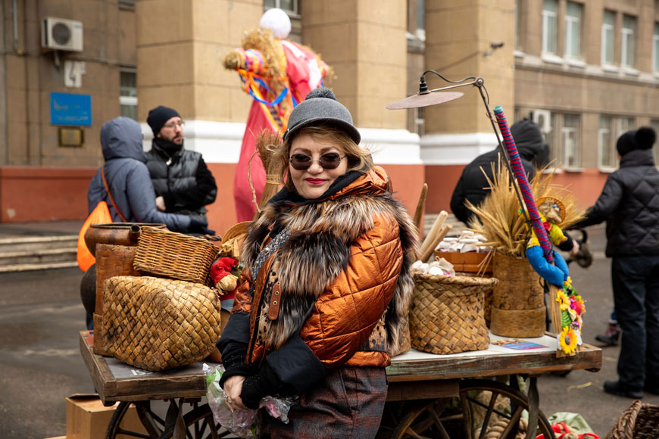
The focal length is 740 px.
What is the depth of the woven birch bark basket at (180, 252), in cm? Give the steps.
Opposite edges: (137, 243), (214, 260)
True size ≈ 32.9 cm
Size in pixels = √((214 - 137)² + (260 - 243)²) = 79 px
Depth = focal length · true size / size in pixels = 740 · 32.9 / 79 = 308.2 cm
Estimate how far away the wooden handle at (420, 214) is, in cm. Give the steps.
Opposite edges: (425, 182), (420, 239)
True size ≈ 27.5 cm
Size in pixels = √((425 - 420)² + (239 - 182)²) = 57 px
Depth = focal length · true size / size in pixels = 740 · 27.5 / 57 = 357.0 cm
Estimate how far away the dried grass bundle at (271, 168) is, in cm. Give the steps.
Opposite edges: (263, 130), (261, 211)
True size ≈ 37.0 cm
Size in pixels = √((263 - 261)² + (211 - 130)²) = 81 px
Depth = focal length · true size / size in pixels = 740 · 37.0 / 81 = 338.0 cm
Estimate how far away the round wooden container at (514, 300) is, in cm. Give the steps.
Opposite edges: (518, 257), (518, 337)
True size ≈ 37.7 cm
Size in pixels = 337 - 257 = 80 px
Depth = focal length · true size / size in pixels = 740 · 37.7 / 80 = 348.7 cm
